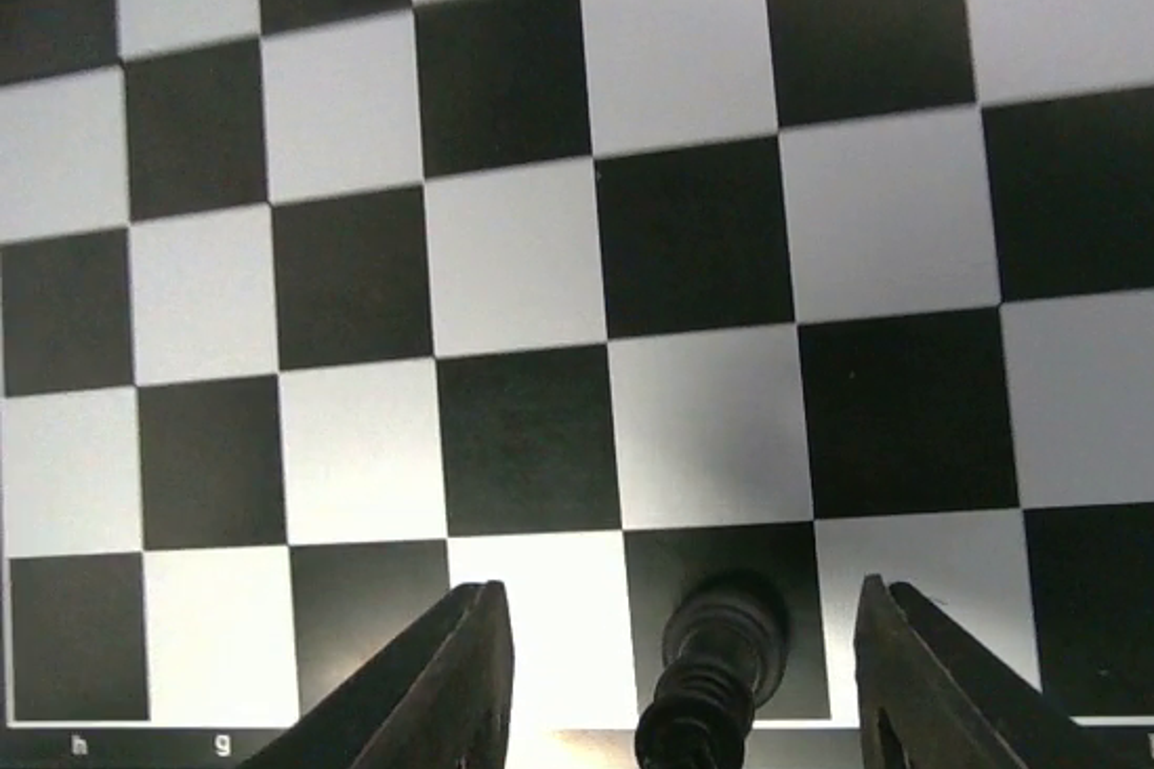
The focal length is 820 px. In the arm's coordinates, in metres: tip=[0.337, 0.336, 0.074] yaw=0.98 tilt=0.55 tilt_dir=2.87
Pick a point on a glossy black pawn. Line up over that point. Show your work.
Glossy black pawn: at (726, 639)
Where the gripper would land: (727, 568)
Gap right in the picture ≈ 0.001 m
Gap up in the picture ≈ -0.009 m
Picture right, in the arm's axes = (cos(yaw), sin(yaw)) = (cos(0.98), sin(0.98)) = (0.557, 0.830)
Picture up, in the arm's axes = (-sin(yaw), cos(yaw)) = (-0.830, 0.557)
Move = gap right × picture right + gap up × picture up = 0.001 × (0.557, 0.830) + (-0.009) × (-0.830, 0.557) = (0.008, -0.004) m
Goal = tip + move = (0.337, 0.336) + (0.008, -0.004) = (0.345, 0.332) m
Length of the move = √(0.008² + (-0.004)²) = 0.009 m
Lined up before moving (within 0.02 m)? 0.009 < 0.02, so yes
